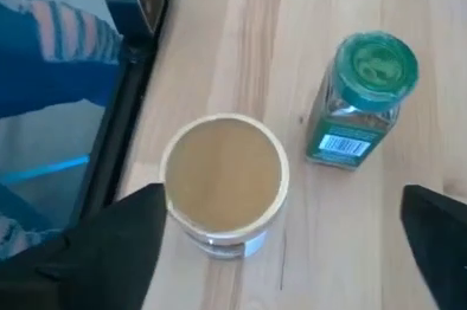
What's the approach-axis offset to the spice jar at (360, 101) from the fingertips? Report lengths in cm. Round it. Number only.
10

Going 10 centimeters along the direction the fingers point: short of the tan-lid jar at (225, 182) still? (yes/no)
No.

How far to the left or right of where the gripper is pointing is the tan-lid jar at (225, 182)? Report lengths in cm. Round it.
left by 2

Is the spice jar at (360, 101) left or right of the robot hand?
right

